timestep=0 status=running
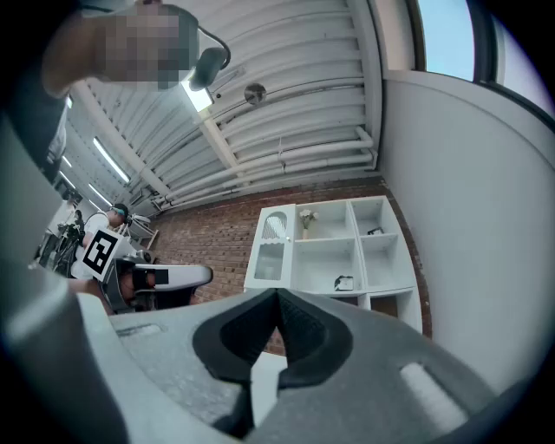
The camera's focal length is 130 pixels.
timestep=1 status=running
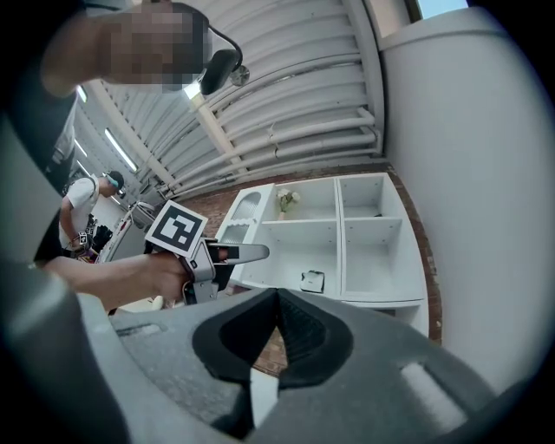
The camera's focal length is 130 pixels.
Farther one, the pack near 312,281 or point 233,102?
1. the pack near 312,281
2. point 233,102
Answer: 2. point 233,102
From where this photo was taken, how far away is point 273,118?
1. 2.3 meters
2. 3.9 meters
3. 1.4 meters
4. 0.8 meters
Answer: 3. 1.4 meters
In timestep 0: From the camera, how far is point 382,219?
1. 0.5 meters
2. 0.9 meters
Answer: 2. 0.9 meters
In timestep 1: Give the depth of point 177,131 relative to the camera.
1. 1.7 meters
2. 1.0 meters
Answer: 1. 1.7 meters
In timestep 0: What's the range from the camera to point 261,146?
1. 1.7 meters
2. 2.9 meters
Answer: 1. 1.7 meters
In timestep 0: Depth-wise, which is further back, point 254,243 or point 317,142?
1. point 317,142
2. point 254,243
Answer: 1. point 317,142
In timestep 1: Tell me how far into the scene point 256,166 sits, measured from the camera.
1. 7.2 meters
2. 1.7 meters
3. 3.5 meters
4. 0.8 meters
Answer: 2. 1.7 meters
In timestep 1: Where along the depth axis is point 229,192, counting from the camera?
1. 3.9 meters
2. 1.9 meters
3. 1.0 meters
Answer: 2. 1.9 meters
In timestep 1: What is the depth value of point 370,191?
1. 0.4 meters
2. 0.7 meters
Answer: 2. 0.7 meters
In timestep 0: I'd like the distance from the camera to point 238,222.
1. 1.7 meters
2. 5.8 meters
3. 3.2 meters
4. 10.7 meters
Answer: 1. 1.7 meters
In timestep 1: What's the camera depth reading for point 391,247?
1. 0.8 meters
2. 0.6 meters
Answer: 2. 0.6 meters
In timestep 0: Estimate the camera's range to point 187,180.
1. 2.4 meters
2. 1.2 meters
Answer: 1. 2.4 meters
